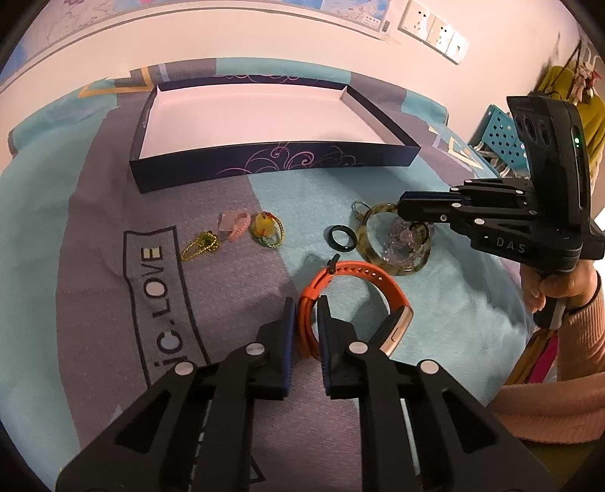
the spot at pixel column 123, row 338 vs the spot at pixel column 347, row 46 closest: spot at pixel column 123, row 338
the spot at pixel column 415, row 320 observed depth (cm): 14.4
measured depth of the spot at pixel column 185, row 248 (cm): 13.4
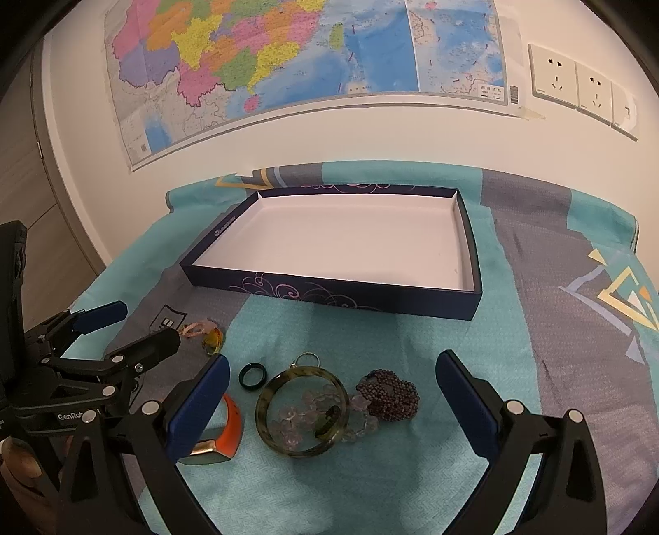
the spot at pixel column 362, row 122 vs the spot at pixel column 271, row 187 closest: spot at pixel column 362, row 122
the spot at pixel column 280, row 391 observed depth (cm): 16.0
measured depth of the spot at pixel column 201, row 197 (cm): 49.1
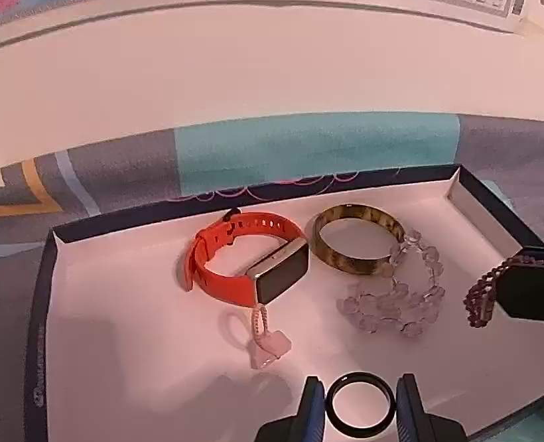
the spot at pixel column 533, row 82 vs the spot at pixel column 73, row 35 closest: spot at pixel column 73, row 35
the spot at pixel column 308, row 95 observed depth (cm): 32.3
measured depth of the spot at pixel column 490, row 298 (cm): 13.4
